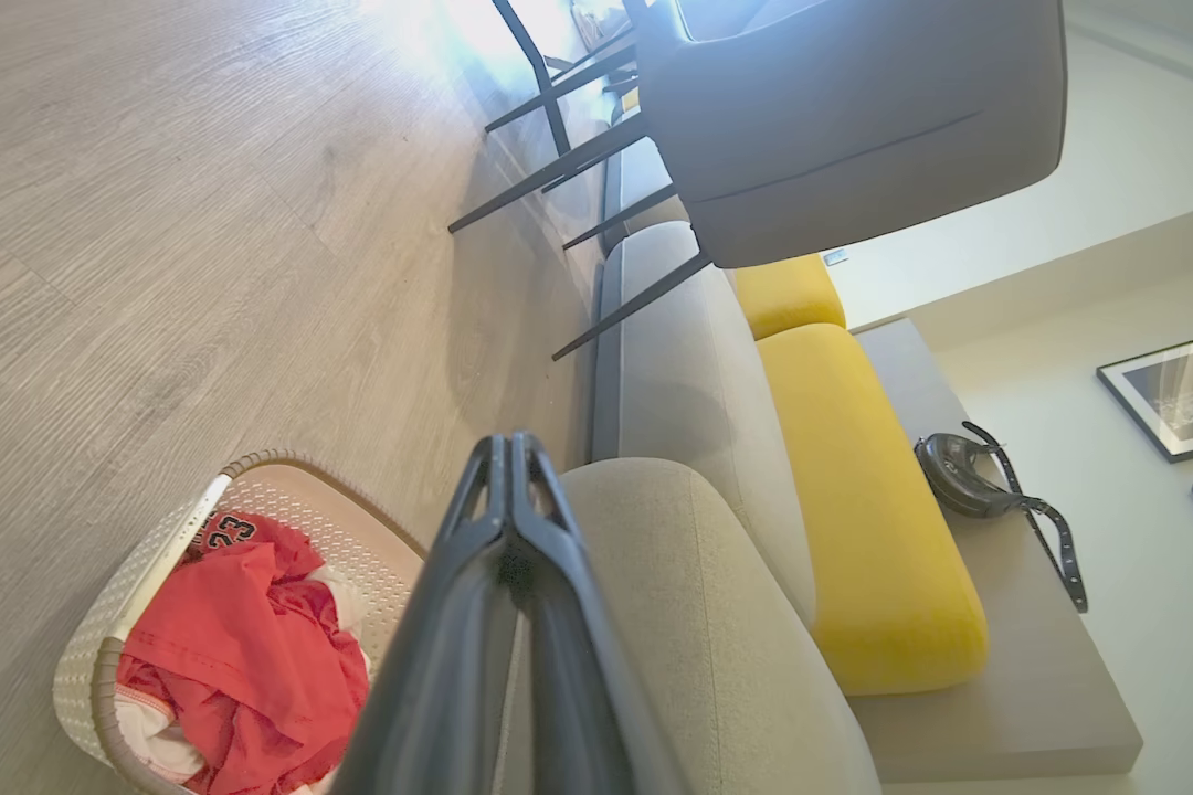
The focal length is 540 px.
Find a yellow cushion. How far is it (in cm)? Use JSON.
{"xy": [900, 619], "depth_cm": 131.3}
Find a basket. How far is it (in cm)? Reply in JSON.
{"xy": [276, 487], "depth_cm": 45.0}
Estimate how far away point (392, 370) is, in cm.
79.3
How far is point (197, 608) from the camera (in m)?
0.399
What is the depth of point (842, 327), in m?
2.066
